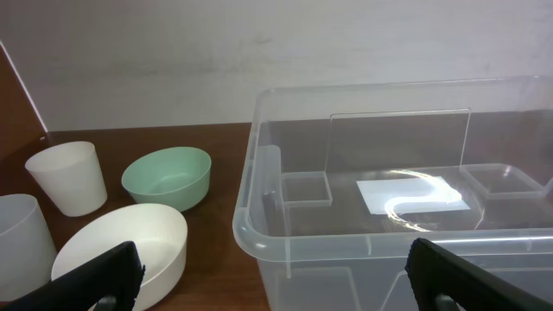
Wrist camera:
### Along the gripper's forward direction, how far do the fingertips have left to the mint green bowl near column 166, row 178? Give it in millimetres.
301

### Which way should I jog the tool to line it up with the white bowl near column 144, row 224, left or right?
left

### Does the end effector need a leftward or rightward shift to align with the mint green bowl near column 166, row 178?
left

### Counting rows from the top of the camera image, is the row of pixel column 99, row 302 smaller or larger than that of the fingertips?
larger

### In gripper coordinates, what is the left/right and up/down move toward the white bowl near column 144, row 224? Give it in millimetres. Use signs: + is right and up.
-150, -135

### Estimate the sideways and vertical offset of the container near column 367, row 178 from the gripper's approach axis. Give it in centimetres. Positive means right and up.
13, -14

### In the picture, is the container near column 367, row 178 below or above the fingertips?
above

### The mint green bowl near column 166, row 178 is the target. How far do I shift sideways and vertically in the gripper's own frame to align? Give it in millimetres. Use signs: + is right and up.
-172, -148

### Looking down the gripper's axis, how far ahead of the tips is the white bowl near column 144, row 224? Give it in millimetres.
178

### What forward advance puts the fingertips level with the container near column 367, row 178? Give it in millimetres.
287

